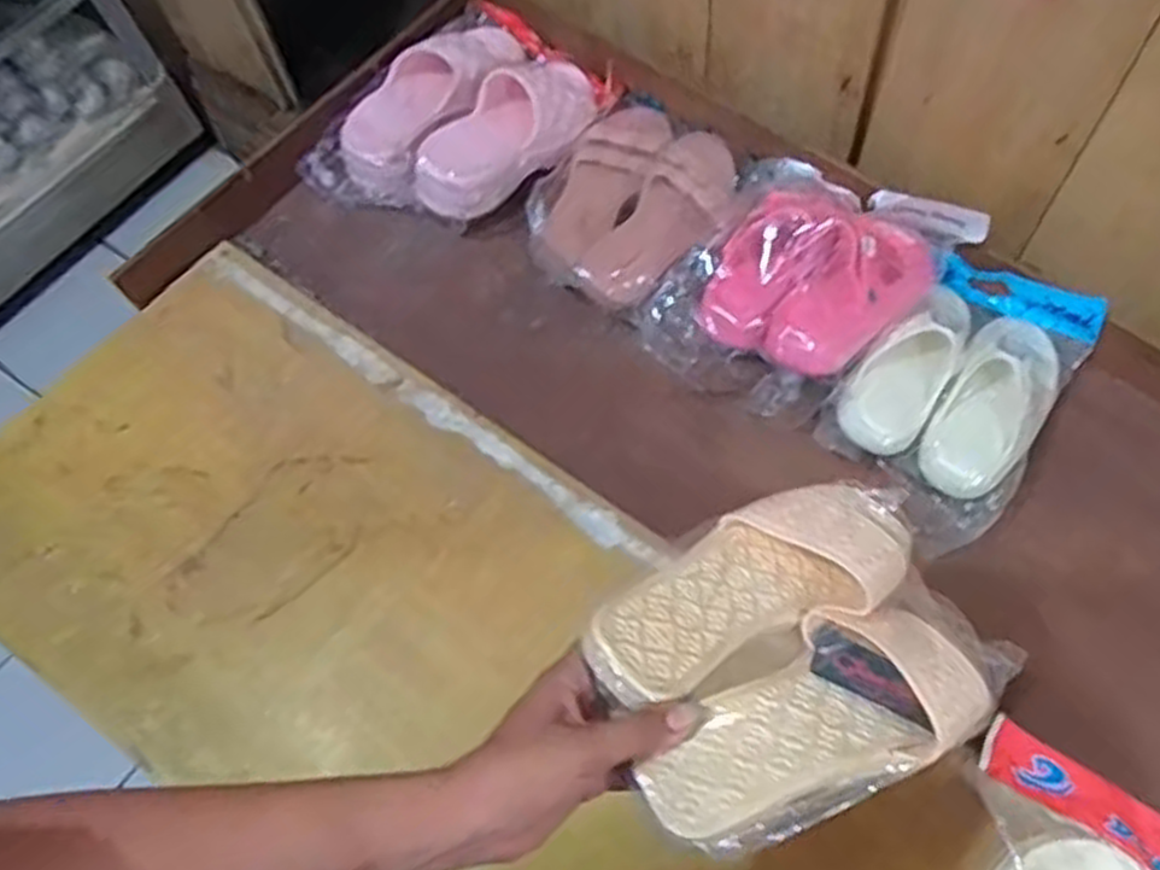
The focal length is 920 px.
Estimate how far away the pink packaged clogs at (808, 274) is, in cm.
87.2
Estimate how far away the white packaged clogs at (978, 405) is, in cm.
85.0
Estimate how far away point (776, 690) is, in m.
0.501
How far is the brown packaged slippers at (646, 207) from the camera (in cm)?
92.5
